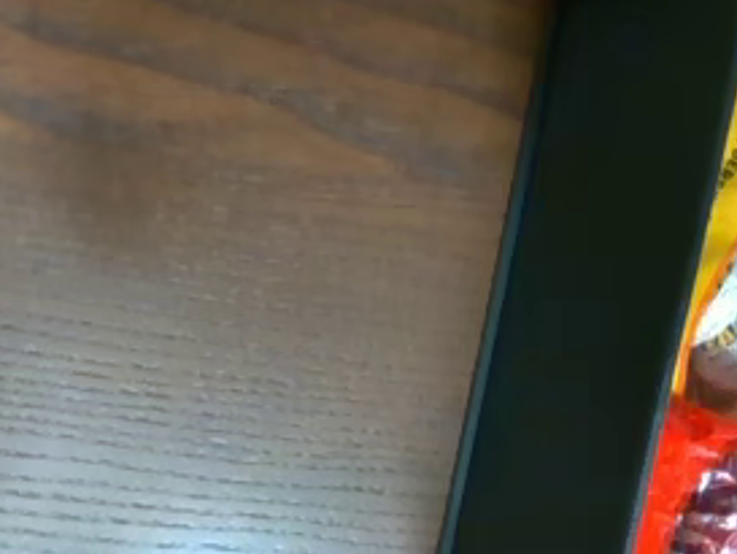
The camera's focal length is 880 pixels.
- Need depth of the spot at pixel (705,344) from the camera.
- 18.1cm
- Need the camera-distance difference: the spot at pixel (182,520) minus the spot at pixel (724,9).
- 6.2cm
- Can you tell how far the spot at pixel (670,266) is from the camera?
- 15.6cm
